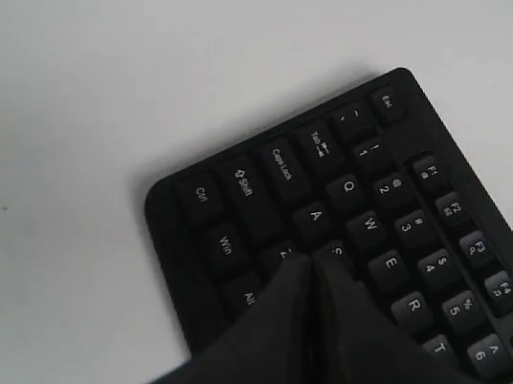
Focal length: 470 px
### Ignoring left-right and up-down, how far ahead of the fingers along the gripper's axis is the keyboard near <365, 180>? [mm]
approx. 95 mm

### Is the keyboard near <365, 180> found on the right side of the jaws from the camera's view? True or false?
true

